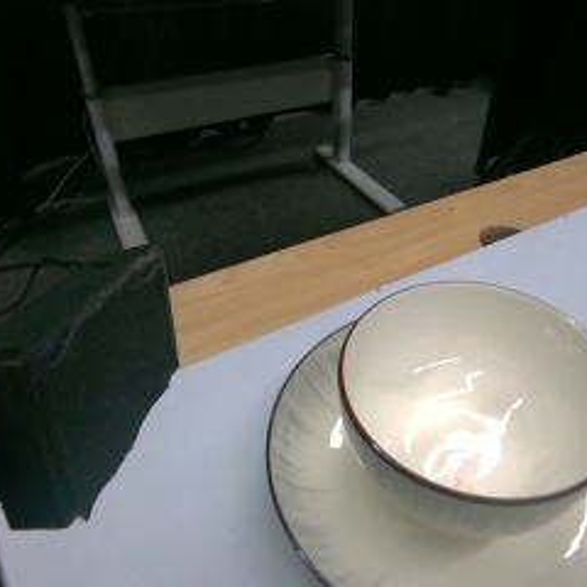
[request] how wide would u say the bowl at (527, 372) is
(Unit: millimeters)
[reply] 114 mm
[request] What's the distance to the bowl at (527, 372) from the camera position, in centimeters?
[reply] 25.2 cm
